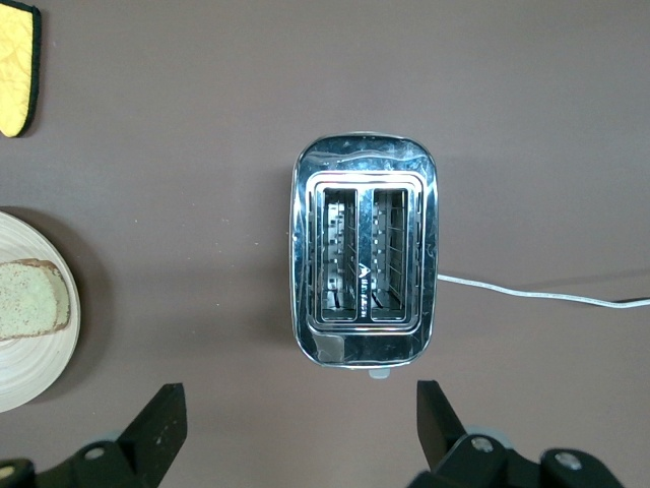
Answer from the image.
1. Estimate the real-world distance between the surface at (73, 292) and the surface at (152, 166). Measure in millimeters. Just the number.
212
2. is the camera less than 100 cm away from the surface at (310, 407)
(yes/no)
Yes
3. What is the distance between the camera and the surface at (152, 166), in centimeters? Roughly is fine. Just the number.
57
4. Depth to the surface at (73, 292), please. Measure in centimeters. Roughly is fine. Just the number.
56
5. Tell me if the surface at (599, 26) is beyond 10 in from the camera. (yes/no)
Yes
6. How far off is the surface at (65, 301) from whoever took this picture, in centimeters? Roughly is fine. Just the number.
56
